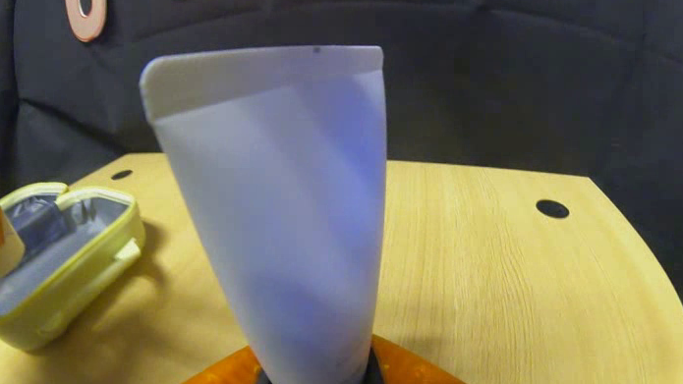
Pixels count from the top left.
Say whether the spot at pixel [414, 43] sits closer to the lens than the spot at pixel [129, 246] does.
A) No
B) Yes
A) No
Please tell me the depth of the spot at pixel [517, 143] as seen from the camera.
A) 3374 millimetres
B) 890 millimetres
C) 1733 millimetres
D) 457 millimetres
D) 457 millimetres
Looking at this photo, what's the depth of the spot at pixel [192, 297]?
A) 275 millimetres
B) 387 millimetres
A) 275 millimetres
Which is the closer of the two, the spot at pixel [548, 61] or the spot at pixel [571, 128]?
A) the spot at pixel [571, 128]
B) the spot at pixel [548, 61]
B) the spot at pixel [548, 61]
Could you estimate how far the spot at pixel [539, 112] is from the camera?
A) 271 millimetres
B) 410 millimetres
B) 410 millimetres
